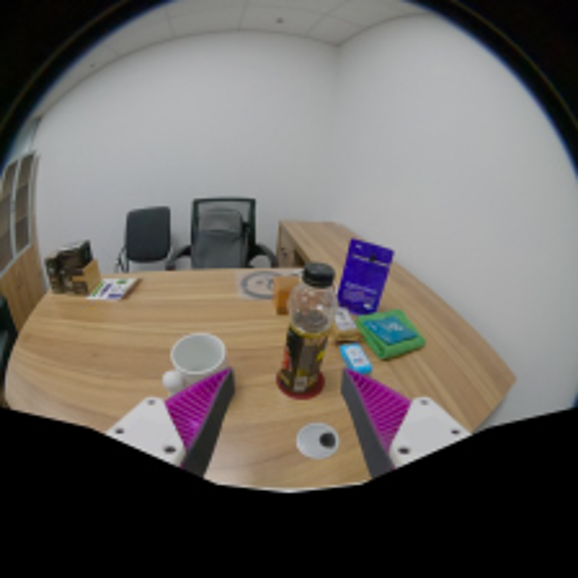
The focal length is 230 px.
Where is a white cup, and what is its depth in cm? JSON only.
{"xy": [197, 354], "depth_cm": 35.5}
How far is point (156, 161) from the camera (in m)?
1.320
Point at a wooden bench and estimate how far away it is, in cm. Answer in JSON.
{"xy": [104, 349], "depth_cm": 36.4}
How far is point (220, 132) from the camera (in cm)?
136.5
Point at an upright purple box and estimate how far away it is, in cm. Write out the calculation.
Location: (367, 272)
Edges: (344, 273), (382, 283)
Span in pixels = sqrt((382 - 344)**2 + (283 - 273)**2) = 39 px
Actual span ~ 10.7 cm
Distance from the camera = focal length * actual span / span in pixels = 230 * 10.7 / 39 = 63.1 cm
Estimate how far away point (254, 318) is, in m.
0.553
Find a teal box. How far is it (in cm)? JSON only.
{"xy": [390, 331], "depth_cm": 50.2}
